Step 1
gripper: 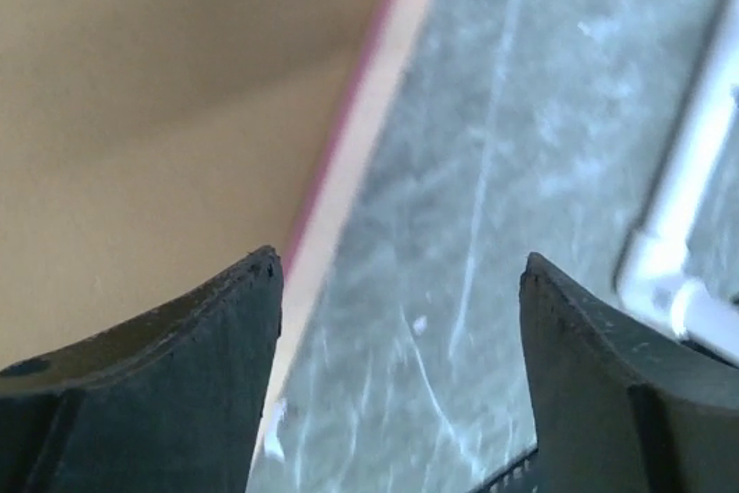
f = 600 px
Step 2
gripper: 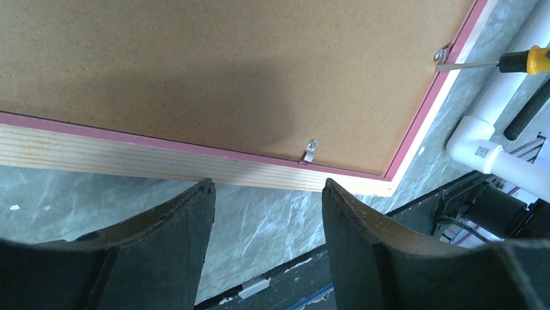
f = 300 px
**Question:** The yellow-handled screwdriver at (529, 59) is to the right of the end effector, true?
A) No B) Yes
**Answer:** B)

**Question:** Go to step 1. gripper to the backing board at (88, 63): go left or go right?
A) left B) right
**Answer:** A)

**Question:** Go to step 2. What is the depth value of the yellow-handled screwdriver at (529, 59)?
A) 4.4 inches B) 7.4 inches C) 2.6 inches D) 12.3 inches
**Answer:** B)

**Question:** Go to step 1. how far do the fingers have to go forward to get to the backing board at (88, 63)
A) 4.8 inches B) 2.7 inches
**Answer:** B)

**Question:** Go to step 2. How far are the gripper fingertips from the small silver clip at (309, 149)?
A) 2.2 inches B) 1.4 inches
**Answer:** A)

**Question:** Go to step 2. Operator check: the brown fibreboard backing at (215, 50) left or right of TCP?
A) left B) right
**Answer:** A)

